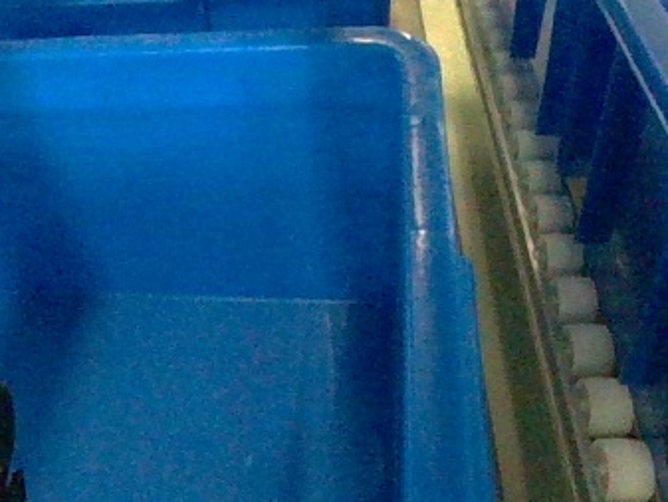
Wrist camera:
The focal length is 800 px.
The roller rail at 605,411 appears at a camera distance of 0.420 m.
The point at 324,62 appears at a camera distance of 0.334 m.
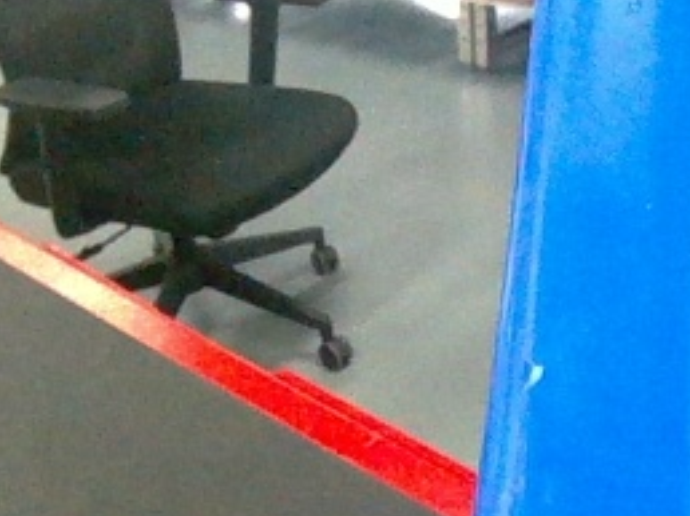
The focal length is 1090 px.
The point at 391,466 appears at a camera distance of 0.581 m.
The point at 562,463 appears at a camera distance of 0.083 m.
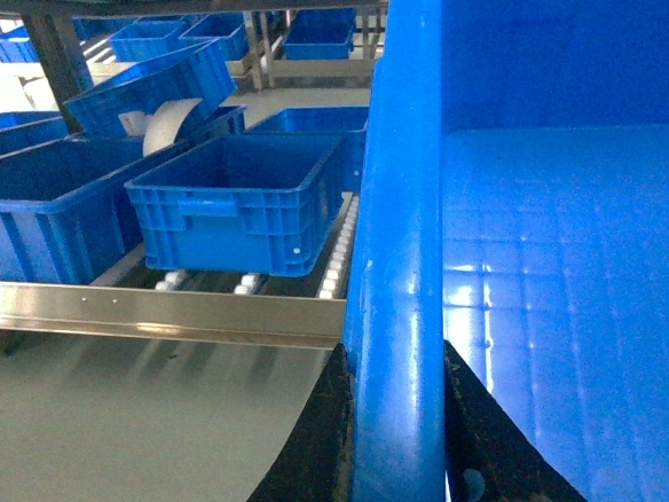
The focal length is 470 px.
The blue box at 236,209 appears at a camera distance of 0.737 m.
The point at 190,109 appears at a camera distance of 1.078 m.
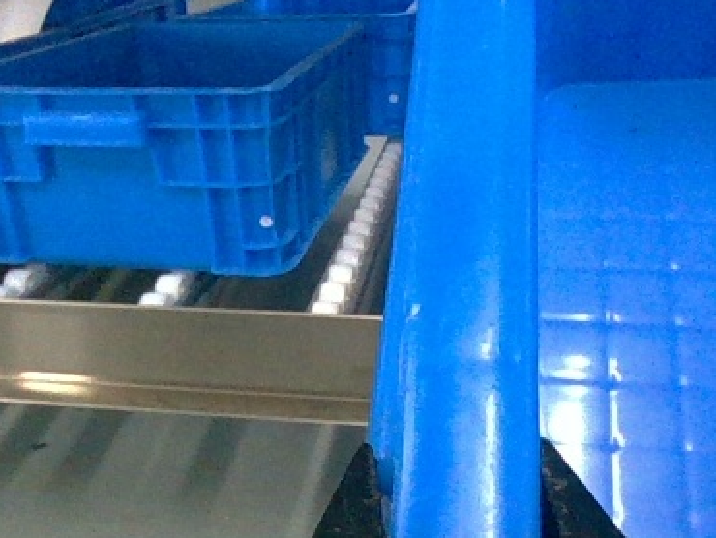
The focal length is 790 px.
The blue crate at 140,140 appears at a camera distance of 0.622 m.
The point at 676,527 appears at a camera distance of 0.215 m.
